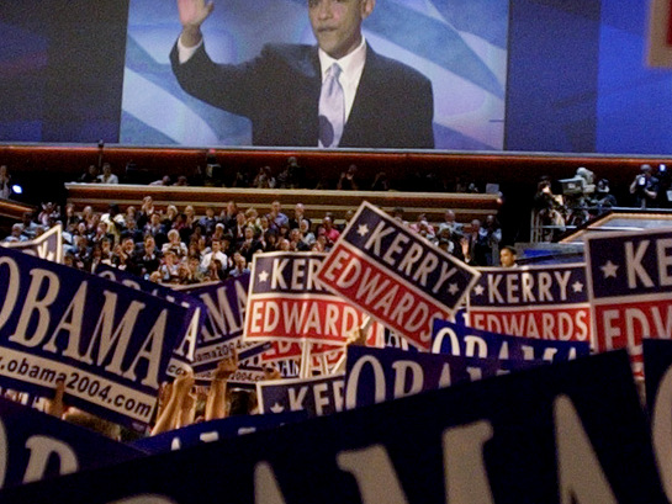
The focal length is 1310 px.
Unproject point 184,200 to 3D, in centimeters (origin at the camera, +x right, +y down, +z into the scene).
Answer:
(-279, -96, 2421)

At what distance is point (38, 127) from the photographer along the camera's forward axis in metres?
27.8

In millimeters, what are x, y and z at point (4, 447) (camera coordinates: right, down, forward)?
(-634, 376, 2526)

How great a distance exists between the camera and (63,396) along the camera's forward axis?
4.35 meters

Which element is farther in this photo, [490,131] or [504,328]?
[490,131]

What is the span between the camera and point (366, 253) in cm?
603

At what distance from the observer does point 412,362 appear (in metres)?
4.15

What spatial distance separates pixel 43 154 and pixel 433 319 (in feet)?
75.5

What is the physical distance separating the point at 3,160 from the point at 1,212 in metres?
5.06

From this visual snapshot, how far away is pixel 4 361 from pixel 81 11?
24604 mm

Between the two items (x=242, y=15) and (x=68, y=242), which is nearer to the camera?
(x=68, y=242)

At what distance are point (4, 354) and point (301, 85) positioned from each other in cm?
2284

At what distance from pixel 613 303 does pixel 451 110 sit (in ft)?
71.7

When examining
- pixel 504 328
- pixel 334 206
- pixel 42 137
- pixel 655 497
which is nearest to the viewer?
pixel 655 497

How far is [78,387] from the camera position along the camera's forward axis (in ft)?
14.3

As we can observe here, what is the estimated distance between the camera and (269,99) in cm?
2704

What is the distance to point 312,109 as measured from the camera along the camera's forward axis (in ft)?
87.9

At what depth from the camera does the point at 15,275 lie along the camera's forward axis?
14.4 feet

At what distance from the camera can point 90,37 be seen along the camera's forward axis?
91.5 feet

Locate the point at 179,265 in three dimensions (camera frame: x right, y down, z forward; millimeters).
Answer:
(-2309, 200, 19412)

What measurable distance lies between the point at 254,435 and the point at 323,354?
5628mm

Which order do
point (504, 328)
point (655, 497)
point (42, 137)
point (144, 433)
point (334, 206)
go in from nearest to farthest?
1. point (655, 497)
2. point (144, 433)
3. point (504, 328)
4. point (334, 206)
5. point (42, 137)

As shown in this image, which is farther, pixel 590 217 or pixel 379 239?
pixel 590 217
